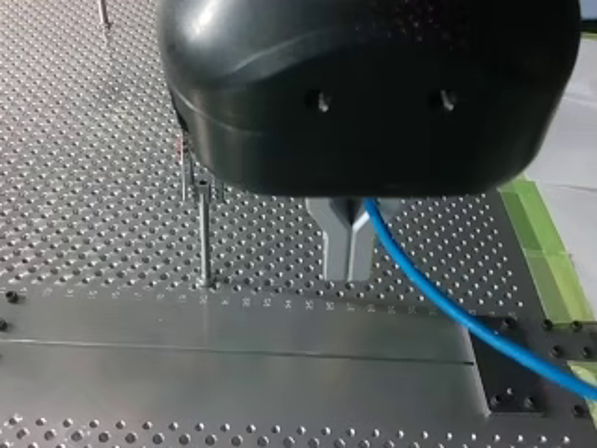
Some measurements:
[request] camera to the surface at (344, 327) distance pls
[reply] 521 mm
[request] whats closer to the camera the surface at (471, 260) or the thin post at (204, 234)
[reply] the thin post at (204, 234)
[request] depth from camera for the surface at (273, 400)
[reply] 463 mm
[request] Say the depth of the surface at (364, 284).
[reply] 559 mm
